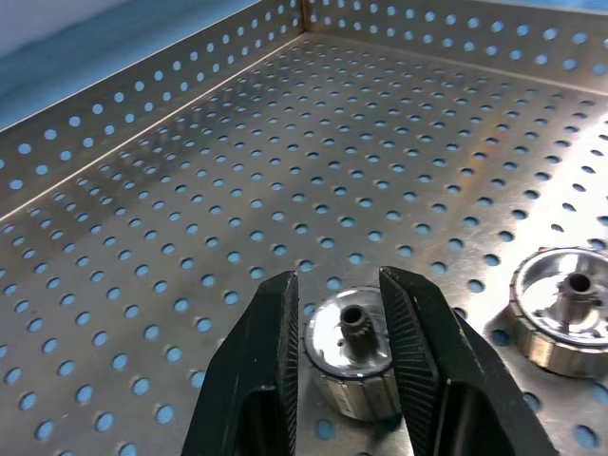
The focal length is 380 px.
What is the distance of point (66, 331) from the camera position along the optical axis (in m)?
0.216

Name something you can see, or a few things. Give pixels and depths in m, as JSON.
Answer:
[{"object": "steel tray", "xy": [142, 237], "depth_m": 0.258}]

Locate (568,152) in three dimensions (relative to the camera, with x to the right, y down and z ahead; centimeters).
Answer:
(17.8, -5.3, 24.9)

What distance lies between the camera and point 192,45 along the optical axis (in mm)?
359

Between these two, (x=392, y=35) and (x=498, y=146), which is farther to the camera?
(x=392, y=35)

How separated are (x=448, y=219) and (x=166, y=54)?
0.292 metres

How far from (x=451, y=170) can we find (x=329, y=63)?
19.2 centimetres

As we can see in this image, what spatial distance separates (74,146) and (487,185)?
0.326 meters

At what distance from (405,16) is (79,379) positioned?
392 mm

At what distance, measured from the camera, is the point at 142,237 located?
0.258 metres

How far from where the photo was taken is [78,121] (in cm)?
31.3

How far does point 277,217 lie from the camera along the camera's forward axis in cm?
25.3

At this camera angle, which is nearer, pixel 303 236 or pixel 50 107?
pixel 303 236

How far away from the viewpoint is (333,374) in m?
0.130

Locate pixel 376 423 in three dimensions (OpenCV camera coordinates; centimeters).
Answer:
(2.9, 7.7, 14.9)

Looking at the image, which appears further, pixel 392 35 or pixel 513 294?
pixel 392 35

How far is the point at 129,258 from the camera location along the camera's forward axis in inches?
9.71

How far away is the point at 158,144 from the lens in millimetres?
327
